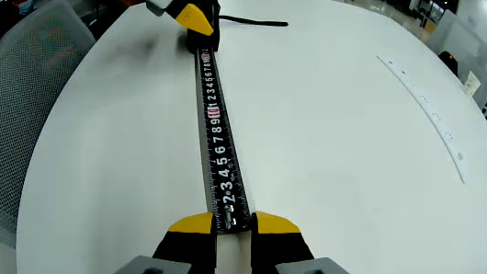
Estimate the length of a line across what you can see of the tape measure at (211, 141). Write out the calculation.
Real span ≈ 2.5 cm
Opposite edges: (201, 144), (232, 137)
Span in the image = sqrt((232 - 201)^2 + (144 - 137)^2) = 32 px
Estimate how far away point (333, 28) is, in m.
0.372
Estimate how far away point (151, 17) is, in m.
0.394
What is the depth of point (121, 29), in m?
0.355
